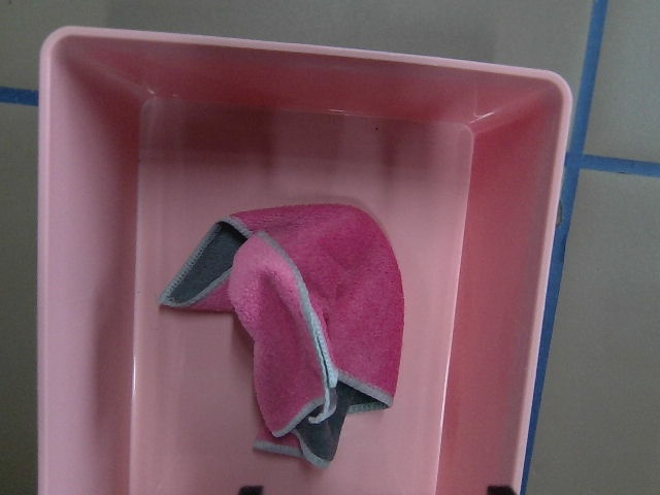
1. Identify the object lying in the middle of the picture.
It is a crumpled pink cloth with a grey underside.
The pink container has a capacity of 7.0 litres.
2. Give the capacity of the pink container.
7.0 litres
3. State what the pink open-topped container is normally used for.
Holding or carrying things
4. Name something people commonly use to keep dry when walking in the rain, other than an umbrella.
A raincoat
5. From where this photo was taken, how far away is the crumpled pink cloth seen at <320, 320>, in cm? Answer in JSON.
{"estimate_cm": 25.9}
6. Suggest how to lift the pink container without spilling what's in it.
Grip opposite rims, keep it level
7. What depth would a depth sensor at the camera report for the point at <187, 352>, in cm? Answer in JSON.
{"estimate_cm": 33.3}
